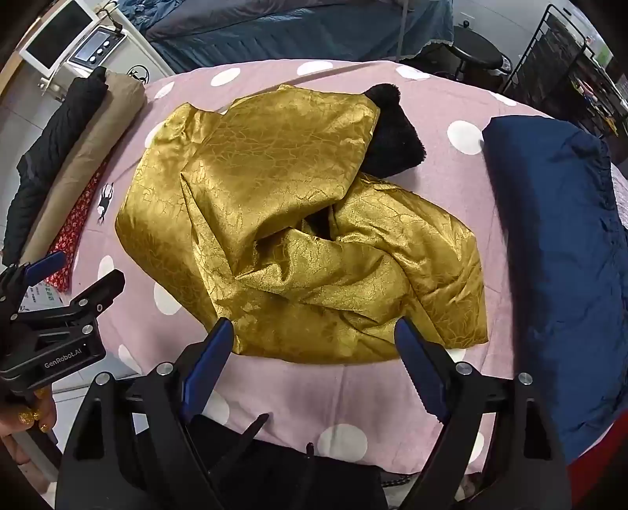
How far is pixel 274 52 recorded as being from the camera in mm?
778

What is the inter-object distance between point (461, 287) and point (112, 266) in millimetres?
632

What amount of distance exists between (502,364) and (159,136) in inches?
24.16

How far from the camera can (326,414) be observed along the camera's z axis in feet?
0.885

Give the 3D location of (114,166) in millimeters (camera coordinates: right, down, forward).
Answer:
(-535, -246, 465)

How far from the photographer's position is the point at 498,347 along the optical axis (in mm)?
240

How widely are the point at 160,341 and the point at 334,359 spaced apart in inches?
11.51

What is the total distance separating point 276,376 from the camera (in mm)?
293

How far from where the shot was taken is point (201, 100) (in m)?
0.412

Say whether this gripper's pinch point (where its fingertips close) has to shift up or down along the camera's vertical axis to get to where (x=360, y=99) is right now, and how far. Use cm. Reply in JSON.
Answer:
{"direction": "up", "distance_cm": 21.0}

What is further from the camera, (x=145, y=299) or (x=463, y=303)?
(x=145, y=299)

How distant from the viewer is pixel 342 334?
0.256 metres

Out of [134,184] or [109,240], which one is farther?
[109,240]

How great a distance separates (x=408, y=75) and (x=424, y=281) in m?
0.398

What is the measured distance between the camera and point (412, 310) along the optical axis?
229 millimetres

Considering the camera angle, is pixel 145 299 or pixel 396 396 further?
pixel 145 299

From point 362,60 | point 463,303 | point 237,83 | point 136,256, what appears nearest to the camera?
point 463,303

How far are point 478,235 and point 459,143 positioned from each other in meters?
0.150

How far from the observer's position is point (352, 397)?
270 mm

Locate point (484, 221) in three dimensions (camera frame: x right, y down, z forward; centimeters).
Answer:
(24.9, -5.1, 27.7)

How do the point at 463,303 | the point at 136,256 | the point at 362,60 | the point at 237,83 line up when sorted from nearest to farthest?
1. the point at 463,303
2. the point at 136,256
3. the point at 237,83
4. the point at 362,60

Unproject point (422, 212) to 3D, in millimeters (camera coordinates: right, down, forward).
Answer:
(110, -44, 218)

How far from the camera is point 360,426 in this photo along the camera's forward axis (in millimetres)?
258

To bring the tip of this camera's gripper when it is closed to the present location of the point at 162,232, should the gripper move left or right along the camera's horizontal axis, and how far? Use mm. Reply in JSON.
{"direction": "left", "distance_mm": 188}

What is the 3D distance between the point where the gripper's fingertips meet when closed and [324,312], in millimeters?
125

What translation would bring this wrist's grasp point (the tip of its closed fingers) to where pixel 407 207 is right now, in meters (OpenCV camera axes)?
(0.094, -0.084, 0.090)

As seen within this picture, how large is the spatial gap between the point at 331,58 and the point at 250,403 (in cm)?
115.7
